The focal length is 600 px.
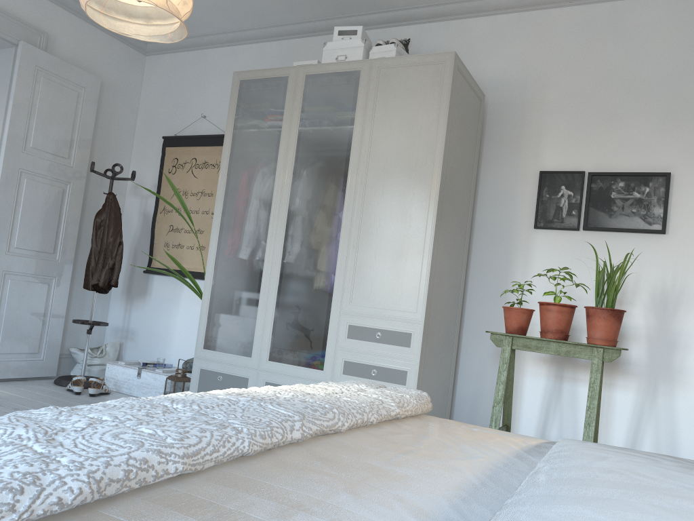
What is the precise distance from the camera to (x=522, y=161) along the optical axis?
11.8 ft

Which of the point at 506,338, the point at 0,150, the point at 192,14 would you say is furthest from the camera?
the point at 192,14

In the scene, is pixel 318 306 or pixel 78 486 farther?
pixel 318 306

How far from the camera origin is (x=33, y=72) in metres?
4.21

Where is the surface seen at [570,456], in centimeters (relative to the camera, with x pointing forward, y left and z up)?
(103, -38, -32)

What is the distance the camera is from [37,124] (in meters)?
4.27

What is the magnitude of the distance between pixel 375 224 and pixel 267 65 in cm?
206

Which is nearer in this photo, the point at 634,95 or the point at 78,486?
the point at 78,486

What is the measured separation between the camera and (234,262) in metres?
6.18

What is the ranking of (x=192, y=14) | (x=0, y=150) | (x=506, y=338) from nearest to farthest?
(x=506, y=338) < (x=0, y=150) < (x=192, y=14)

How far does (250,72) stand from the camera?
3.69 metres

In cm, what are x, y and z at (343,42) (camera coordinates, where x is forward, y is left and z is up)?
(356, 2, 136)

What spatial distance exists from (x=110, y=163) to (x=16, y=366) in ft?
5.74

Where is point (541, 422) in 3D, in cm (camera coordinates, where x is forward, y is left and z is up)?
(340, -110, -86)

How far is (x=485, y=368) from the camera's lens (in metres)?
3.57

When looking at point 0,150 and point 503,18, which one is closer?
point 503,18

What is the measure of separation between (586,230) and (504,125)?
2.69 feet

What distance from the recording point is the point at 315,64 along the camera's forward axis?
11.4ft

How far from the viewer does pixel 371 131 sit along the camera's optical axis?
326cm

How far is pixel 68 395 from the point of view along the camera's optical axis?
13.1ft

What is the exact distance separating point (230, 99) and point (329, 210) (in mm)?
2425

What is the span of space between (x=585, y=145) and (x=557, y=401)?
1.47m

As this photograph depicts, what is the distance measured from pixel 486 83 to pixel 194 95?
2.40 meters
